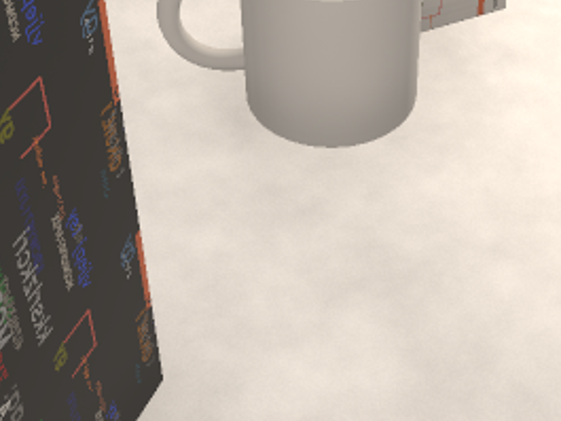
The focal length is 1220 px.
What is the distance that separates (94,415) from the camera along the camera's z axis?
419 mm

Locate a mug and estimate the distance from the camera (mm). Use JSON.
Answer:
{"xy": [318, 43], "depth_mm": 507}

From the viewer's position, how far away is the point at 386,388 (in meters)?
0.458

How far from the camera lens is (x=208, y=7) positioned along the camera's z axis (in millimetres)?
625

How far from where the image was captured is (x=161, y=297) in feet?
1.620

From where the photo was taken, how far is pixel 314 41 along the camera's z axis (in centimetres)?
50.7

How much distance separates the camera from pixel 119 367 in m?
0.426
